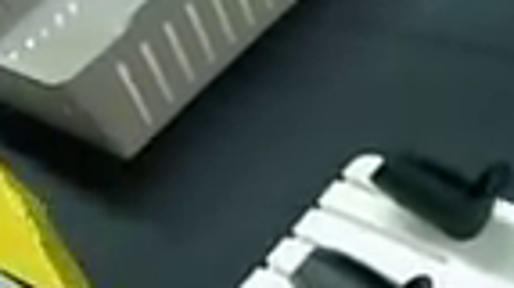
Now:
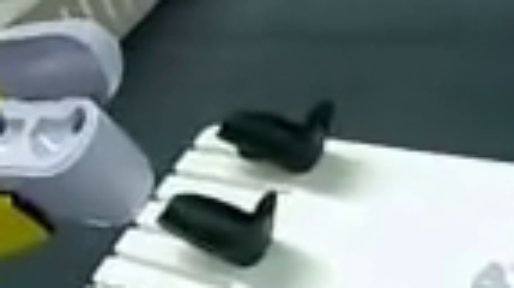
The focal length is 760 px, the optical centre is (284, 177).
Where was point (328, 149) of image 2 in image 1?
[496, 215]
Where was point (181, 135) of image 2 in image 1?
[330, 158]
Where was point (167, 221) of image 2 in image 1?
[302, 279]
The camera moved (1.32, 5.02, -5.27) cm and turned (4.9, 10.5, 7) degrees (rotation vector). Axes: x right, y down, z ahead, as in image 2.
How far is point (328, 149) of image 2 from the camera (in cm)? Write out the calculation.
In image 1: (496, 215)
Lens distortion: too large to triangulate
Estimated depth ≈ 39.3 cm
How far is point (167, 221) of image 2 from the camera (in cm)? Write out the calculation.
In image 1: (302, 279)
Lens distortion: small
Corrected for the turn = (302, 279) rotated by (-4.9, -10.5, -7) degrees = (178, 353)
Parallax in y = 353 - 221 = 132 px
Pixels from centre = 353 - 177 = 176 px
Depth = (focal length · move down - pixels from centre · move ahead) / parallax = (760 · 5.02 - 176 · (-5.27)) / 132 = (3815.2 - (-927.52)) / 132 = 4742.72 / 132 = 35.9 cm
